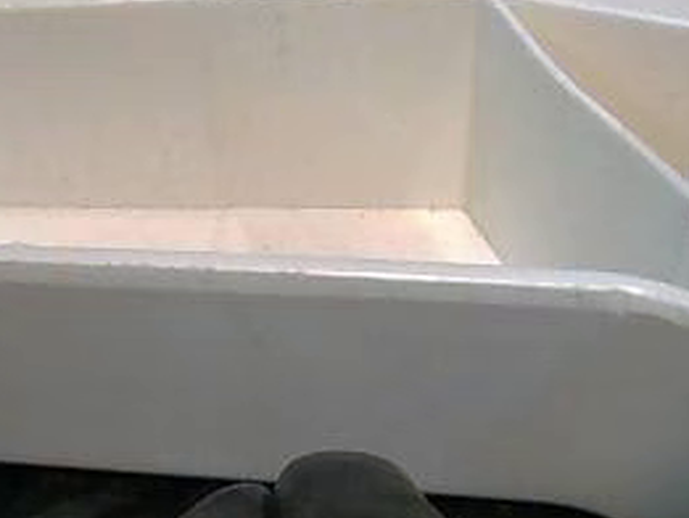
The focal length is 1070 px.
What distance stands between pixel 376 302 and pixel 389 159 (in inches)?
2.86

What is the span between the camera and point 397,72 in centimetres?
17.0

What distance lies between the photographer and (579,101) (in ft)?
0.524

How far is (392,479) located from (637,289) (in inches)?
1.48

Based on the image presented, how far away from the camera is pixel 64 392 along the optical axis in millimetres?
140

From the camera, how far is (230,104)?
185 mm

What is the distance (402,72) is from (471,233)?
0.105 ft

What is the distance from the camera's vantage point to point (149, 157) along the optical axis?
0.194 metres

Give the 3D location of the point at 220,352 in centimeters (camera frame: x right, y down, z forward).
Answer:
(-1.5, 1.1, 12.7)

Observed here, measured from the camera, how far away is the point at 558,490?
13.6 cm

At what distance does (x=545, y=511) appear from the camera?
0.475 ft

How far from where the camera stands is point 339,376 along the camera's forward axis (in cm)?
12.6

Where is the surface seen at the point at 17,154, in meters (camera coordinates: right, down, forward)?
(-0.061, -0.020, 0.199)

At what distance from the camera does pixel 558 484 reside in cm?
13.5

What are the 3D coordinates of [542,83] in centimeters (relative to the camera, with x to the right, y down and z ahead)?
(2.8, -2.5, 16.5)
